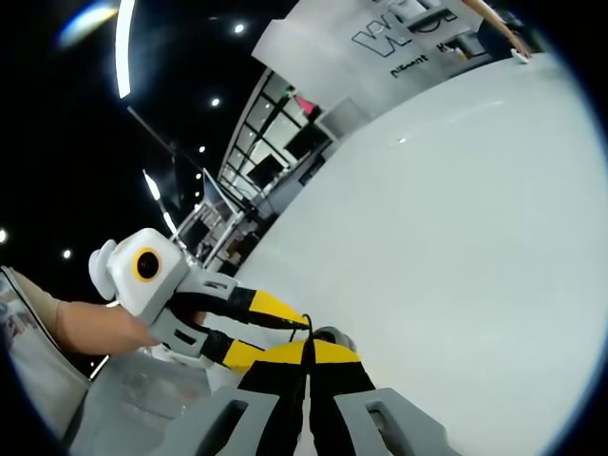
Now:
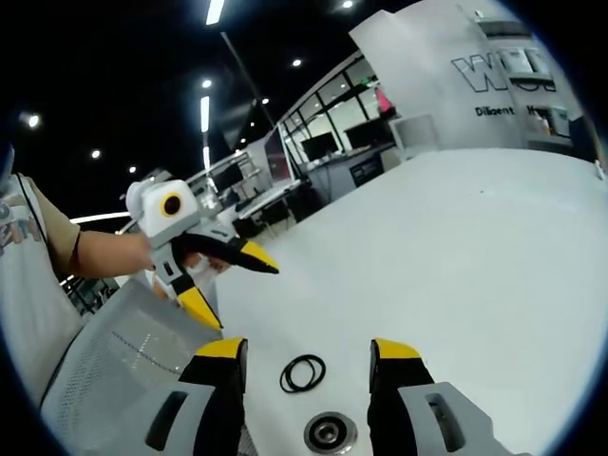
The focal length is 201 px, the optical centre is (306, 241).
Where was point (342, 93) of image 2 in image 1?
[269, 113]
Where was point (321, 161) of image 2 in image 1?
[273, 184]
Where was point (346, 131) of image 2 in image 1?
[285, 147]
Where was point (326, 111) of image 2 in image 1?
[261, 136]
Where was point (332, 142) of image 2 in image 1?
[276, 163]
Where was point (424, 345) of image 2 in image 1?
[354, 316]
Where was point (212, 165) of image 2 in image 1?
[178, 228]
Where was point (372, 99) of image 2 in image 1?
[297, 107]
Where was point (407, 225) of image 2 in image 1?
[334, 207]
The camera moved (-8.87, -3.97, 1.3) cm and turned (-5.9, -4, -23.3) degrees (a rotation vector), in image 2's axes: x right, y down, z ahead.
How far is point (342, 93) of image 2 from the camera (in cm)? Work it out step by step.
Match in image 1: (269, 113)
Lens distortion: too large to triangulate
Depth: about 290.4 cm
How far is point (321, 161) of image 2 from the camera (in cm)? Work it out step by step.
Match in image 1: (273, 184)
Lens distortion: small
With the camera's turn undone = (273, 184) rotated by (5.9, 4, 23.3) degrees = (316, 156)
Disparity in x = 316 - 321 = -5 px, too small to triangulate
Depth: about 252.9 cm
